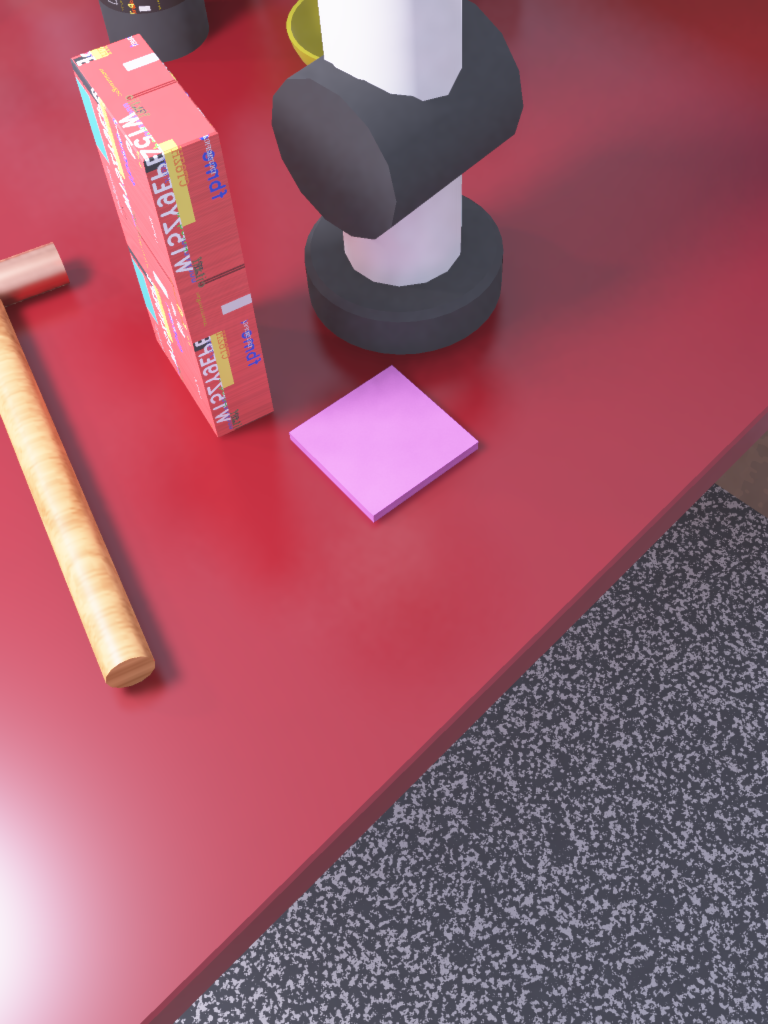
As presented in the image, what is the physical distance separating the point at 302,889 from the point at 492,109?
39.6 cm

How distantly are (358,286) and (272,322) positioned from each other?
6.5cm

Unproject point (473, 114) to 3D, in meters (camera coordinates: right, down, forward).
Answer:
(0.045, -0.201, 0.576)

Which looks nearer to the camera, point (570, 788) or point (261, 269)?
point (261, 269)

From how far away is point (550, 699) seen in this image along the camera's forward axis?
4.242ft

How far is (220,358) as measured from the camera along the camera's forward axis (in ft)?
1.959

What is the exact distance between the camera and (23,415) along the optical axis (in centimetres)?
62.7

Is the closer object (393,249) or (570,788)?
(393,249)

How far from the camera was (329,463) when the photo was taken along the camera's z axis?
62.2 centimetres

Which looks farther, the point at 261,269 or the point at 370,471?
the point at 261,269

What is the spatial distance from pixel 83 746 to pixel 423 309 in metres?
0.298

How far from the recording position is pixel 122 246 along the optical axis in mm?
736

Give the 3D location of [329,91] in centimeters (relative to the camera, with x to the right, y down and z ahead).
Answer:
(-2.6, -20.1, 54.5)

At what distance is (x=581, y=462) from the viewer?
24.50 inches

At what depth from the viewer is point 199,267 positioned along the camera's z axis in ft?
1.785

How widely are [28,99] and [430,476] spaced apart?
453 millimetres

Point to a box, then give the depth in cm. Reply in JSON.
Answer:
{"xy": [178, 227], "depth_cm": 52.0}

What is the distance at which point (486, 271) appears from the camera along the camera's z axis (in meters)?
0.659
